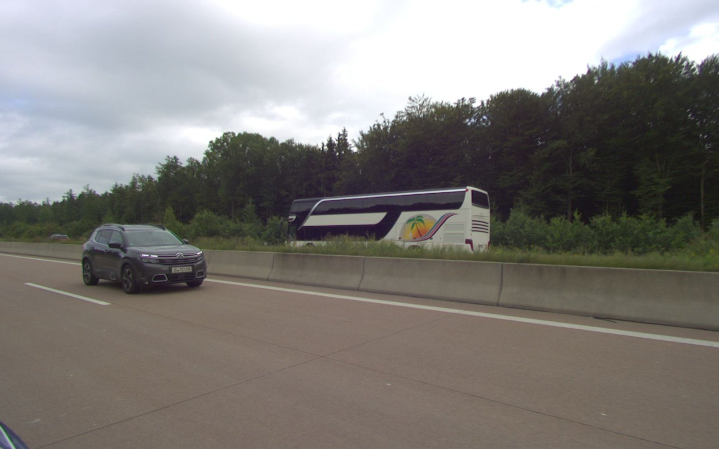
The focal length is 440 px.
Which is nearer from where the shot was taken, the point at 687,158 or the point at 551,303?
the point at 551,303

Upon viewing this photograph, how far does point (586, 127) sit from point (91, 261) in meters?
59.4

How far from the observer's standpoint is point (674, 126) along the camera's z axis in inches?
2175

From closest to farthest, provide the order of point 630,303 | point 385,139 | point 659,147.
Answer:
point 630,303, point 659,147, point 385,139

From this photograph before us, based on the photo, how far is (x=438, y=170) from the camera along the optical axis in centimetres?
7201

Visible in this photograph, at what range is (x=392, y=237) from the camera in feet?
41.1

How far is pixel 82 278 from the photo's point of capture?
13.1 m

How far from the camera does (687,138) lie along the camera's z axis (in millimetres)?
54369

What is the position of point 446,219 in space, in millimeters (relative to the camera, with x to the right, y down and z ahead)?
(4433, -220, 22384)

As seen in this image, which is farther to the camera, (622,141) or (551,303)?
(622,141)

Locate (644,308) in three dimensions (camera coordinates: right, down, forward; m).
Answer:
(4.47, 1.28, 6.92)

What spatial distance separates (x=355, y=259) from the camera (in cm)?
1099

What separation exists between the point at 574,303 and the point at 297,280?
7.00m

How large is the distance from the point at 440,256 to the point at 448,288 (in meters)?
0.82

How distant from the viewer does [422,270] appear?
966 centimetres

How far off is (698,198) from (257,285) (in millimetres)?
66106

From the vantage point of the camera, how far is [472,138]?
73165 millimetres

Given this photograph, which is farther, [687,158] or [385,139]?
[385,139]

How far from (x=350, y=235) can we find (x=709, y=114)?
6180 cm

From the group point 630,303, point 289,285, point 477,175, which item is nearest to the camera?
point 630,303

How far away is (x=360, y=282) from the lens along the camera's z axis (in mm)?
10678

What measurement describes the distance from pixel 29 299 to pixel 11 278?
6.28m

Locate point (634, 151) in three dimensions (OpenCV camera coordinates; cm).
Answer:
(3563, -922, 5707)
